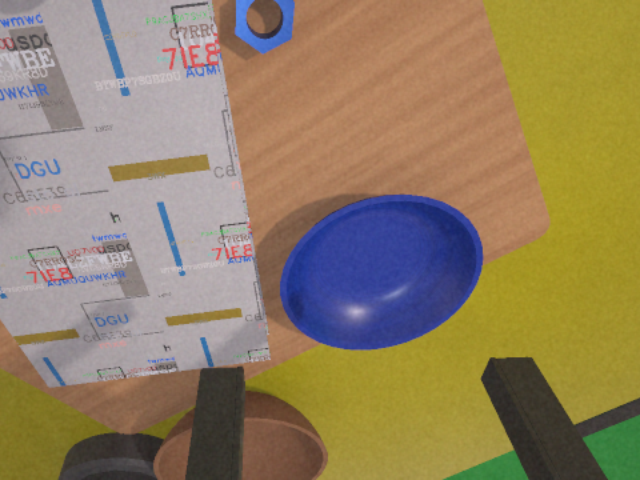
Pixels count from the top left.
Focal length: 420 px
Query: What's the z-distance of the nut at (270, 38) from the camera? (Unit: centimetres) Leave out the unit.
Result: 14.3
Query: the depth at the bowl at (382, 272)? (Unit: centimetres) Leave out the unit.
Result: 22.3
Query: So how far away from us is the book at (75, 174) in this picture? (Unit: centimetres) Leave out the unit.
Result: 15.0
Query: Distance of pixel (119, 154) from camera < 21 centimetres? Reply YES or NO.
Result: YES
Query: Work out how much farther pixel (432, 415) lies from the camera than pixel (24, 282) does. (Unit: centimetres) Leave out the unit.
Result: 15.0
